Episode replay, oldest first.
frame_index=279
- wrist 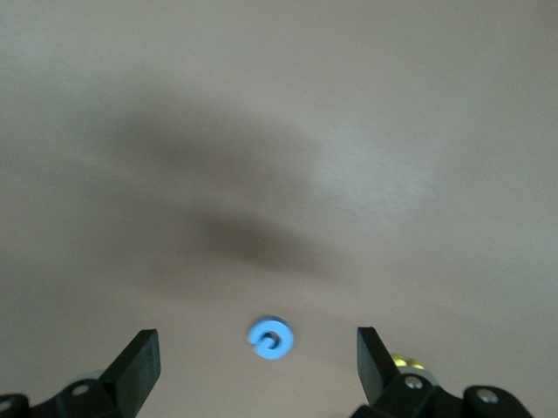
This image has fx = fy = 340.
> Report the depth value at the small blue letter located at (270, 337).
about 10.2 inches
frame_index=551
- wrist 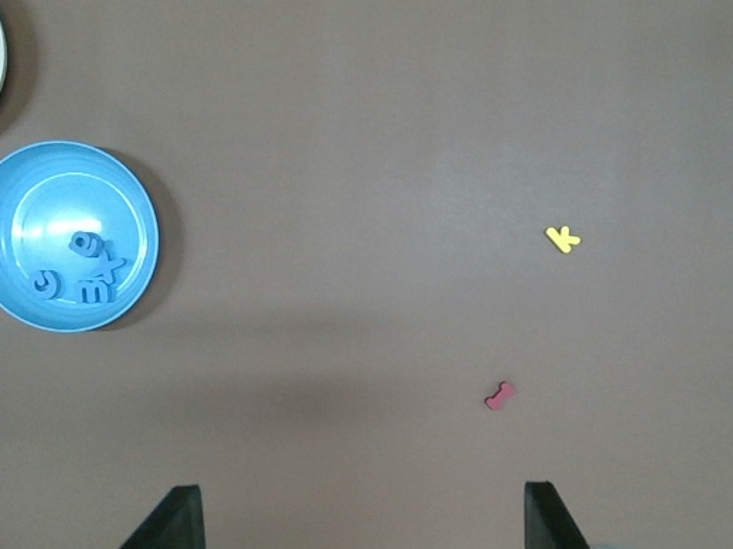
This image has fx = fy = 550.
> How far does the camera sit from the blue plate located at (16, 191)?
about 23.7 inches
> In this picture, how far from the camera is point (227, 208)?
about 23.7 inches
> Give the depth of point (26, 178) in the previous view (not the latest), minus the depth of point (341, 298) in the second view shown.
-14.0 inches
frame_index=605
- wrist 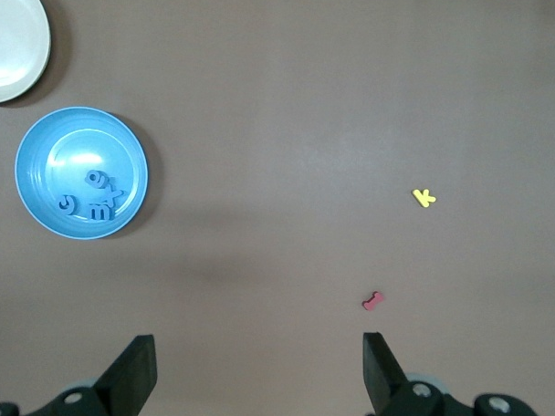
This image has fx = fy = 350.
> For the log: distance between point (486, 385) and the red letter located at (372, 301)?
about 9.6 inches
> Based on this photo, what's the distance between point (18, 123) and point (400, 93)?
about 23.4 inches
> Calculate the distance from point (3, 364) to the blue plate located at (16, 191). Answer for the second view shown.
about 7.5 inches
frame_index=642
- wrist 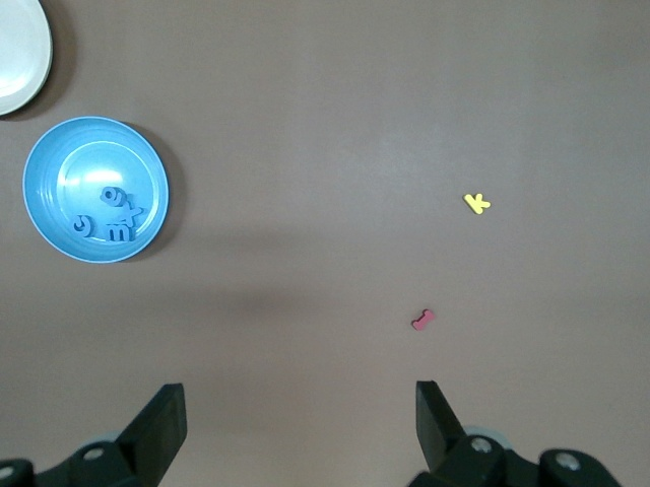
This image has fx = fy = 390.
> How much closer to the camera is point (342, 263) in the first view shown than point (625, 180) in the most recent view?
11.6 inches
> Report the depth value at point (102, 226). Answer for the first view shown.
about 9.7 inches
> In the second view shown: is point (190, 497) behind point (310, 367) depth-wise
no
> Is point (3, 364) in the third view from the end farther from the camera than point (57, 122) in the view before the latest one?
yes
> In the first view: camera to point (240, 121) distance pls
about 9.4 inches
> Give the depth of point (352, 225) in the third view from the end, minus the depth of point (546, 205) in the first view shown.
13.5 inches
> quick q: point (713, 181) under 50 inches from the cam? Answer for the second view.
yes
